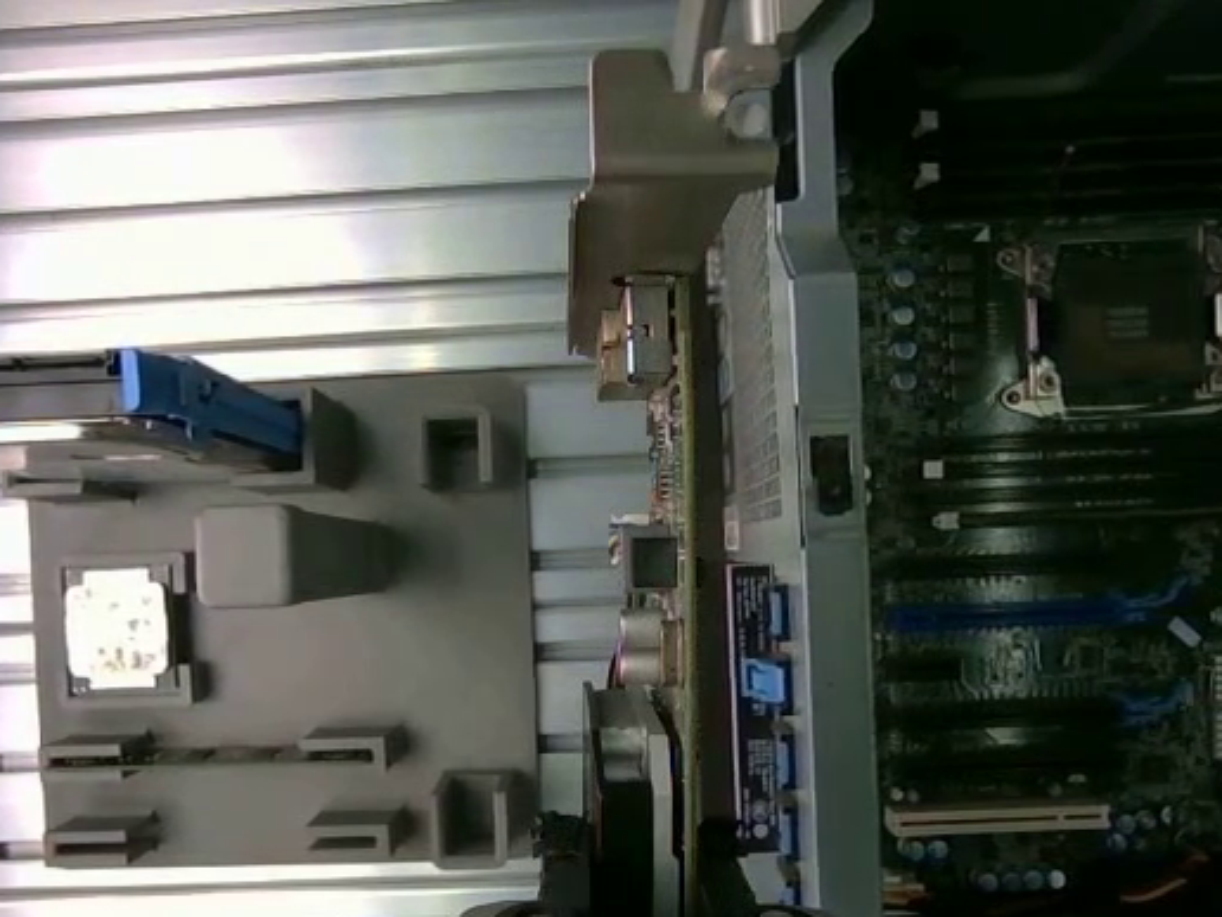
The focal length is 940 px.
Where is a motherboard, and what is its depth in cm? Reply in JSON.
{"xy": [1102, 280], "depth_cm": 37.2}
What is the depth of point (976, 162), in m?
0.371
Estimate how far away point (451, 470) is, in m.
0.380
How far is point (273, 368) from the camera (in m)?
0.407
